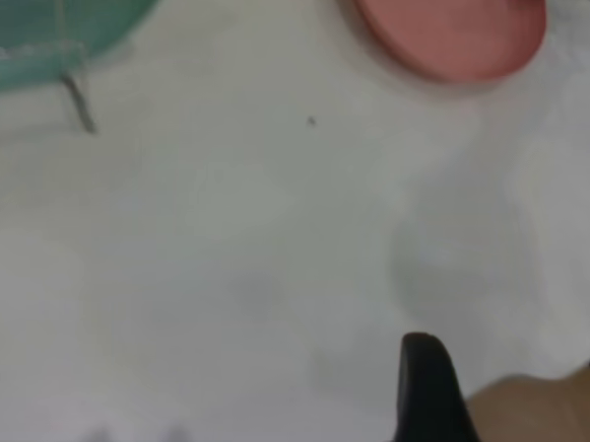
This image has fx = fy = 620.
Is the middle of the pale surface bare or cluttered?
It is bare apart from a small dark speck.
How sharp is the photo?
Blurry and soft
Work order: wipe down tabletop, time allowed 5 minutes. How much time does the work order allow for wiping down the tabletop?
The work order allows 5 minutes.
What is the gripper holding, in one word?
Nothing
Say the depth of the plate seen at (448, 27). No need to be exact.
0.43 m
